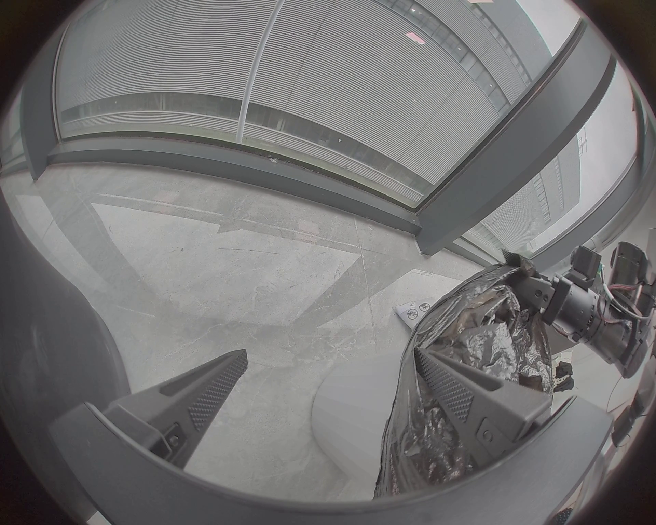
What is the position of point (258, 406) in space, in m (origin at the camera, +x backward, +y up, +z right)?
(-0.195, -0.199, -0.096)

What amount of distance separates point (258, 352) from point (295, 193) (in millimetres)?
367

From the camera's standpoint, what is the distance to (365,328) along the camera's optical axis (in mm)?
334

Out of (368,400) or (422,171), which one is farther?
(422,171)

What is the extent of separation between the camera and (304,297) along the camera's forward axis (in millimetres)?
314

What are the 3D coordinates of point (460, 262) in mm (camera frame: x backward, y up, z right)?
(-703, 3, 613)

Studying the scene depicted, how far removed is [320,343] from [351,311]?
9.1 cm

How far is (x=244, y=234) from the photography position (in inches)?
12.69

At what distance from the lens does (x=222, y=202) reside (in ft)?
1.101

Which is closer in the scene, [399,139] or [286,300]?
[286,300]

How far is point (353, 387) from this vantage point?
0.865ft

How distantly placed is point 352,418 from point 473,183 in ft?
2.137

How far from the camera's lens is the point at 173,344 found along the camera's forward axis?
0.185m

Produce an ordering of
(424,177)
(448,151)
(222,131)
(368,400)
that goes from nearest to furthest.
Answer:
1. (368,400)
2. (222,131)
3. (448,151)
4. (424,177)

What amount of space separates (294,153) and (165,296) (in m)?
0.430

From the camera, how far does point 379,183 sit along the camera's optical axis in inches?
20.18

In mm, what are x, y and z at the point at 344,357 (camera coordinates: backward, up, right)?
(-288, -164, 29)

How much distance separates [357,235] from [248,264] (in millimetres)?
284

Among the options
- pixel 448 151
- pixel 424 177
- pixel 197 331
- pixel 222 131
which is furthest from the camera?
pixel 424 177

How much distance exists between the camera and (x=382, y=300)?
1.279 ft

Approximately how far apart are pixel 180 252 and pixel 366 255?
1.313ft

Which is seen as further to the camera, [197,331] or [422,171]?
[422,171]

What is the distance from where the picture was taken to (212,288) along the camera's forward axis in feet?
0.820
